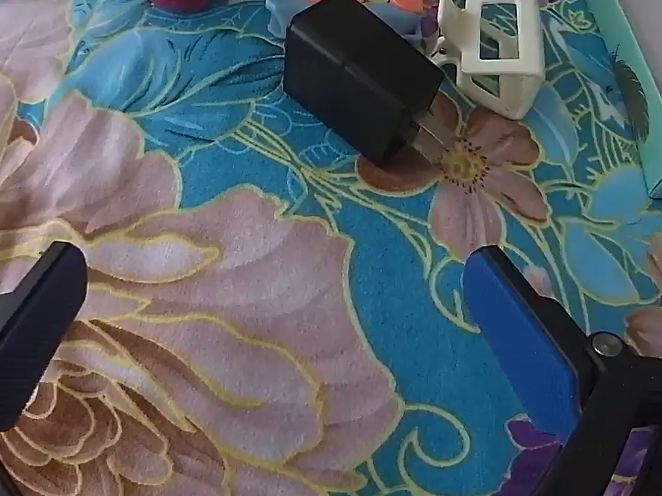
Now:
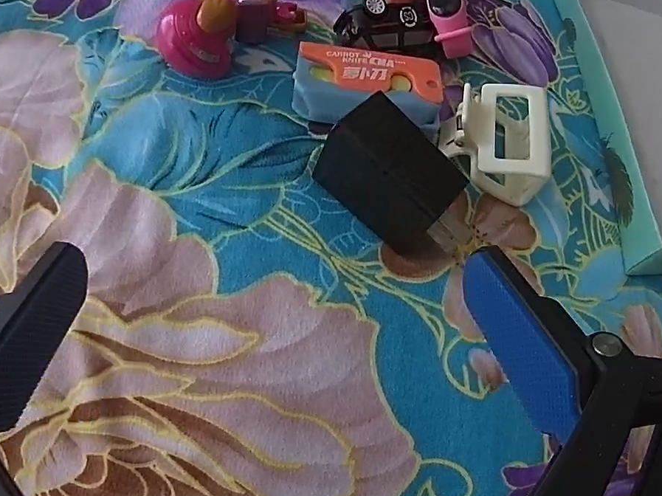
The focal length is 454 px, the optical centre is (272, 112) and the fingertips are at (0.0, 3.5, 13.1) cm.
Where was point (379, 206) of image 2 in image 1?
[355, 116]
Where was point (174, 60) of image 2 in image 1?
out of view
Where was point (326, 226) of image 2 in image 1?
[297, 138]
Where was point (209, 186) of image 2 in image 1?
[180, 104]
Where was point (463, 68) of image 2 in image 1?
out of view
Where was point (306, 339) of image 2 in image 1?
[270, 255]
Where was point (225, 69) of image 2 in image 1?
[204, 2]
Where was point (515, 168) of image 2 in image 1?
[503, 68]
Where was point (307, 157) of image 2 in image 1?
[281, 73]
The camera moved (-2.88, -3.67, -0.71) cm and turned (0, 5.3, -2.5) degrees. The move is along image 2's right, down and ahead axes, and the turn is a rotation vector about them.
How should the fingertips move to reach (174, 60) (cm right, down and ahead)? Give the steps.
Match in image 1: out of view, so can't triangulate
Estimated depth ≈ 21.0 cm
Right of the camera = (x - centre x) × depth / focal length = (174 - 272) × 21.0 / 454 = -4.5 cm
Down from the camera = (y - centre y) × depth / focal length = (60 - 112) × 21.0 / 454 = -2.4 cm
From the fingertips = (right, down, depth) - fingertips = (-4.5, -2.4, 21.0) - (0.0, 3.5, 13.1) = (-4.5, -5.9, 7.9) cm
Between the fingers? no
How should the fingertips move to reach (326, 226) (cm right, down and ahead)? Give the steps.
Match in image 1: (297, 138)
Lens distortion: small
Corrected for the turn = (297, 138) rotated by (0, -5.3, 2.5) degrees = (254, 138)
Shift in y = 138 - 226 = -88 px
Pixels from centre = 138 - 112 = 26 px
Depth = (focal length × move down - pixels from centre × move ahead) / shift = (454 × (-3.67) - 26 × (-0.71)) / (-88) = (-1666.18 - (-18.46)) / (-88) = -1647.72 / (-88) = 18.7 cm
Right of the camera ≈ 2.3 cm
Down from the camera ≈ 4.9 cm
From the fingertips = (right, down, depth) - fingertips = (2.3, 4.9, 18.7) - (0.0, 3.5, 13.1) = (2.3, 1.4, 5.6) cm
Between the fingers? no
